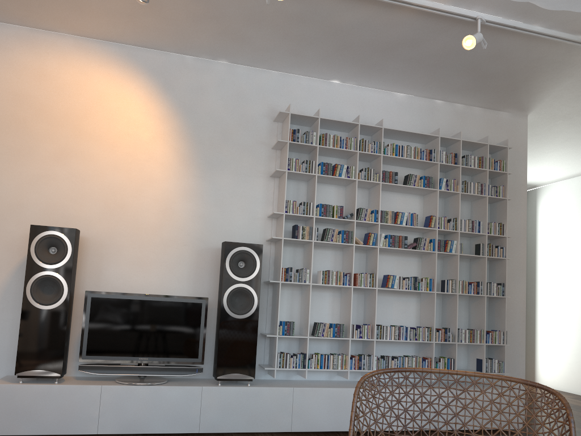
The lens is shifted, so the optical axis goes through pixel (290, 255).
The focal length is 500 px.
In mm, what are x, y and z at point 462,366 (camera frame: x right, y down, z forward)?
(1476, 952, 4316)

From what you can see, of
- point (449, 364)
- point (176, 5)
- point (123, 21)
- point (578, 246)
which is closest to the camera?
point (176, 5)

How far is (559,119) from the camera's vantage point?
15.6ft

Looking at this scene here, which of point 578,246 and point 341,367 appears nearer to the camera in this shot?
point 341,367

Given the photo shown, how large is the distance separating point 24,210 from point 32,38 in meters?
1.25

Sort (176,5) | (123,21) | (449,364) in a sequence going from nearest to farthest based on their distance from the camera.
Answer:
1. (176,5)
2. (123,21)
3. (449,364)

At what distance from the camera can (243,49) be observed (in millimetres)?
3749

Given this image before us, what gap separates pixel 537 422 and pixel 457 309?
134 centimetres

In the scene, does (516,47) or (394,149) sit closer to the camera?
(516,47)

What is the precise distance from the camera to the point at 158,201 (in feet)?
12.3

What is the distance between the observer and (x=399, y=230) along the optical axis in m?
4.26

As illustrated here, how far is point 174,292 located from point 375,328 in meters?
1.56

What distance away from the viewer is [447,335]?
4069mm

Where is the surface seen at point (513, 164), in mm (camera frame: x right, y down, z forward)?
(2057, -842, 4622)

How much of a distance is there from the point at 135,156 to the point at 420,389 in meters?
2.77

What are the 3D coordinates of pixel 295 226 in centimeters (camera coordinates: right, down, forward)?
(4, -22, 381)

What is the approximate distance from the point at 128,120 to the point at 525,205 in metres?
3.53

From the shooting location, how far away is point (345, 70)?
4003 mm

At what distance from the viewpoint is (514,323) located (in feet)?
14.7

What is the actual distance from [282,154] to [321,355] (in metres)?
1.59

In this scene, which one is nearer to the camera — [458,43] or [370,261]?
[458,43]

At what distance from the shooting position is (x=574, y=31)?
10.8ft

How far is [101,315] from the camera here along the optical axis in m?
3.41
